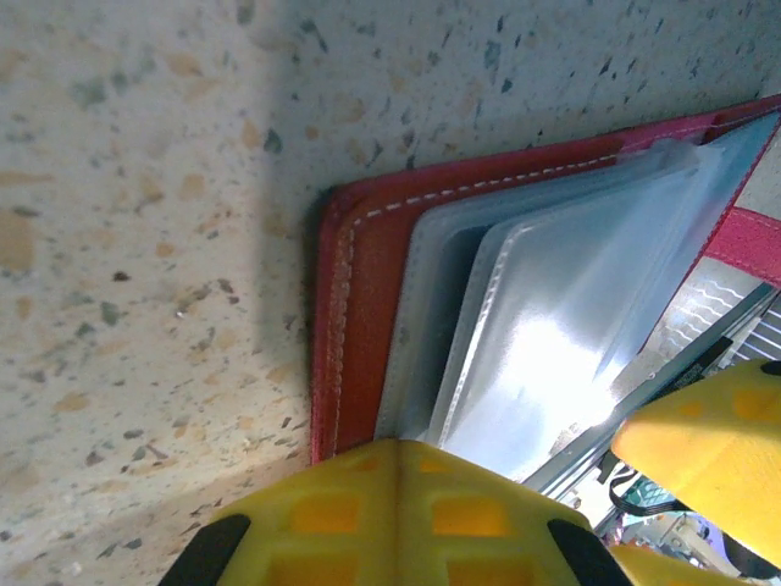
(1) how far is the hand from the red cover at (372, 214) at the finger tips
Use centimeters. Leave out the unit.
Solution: 5.5
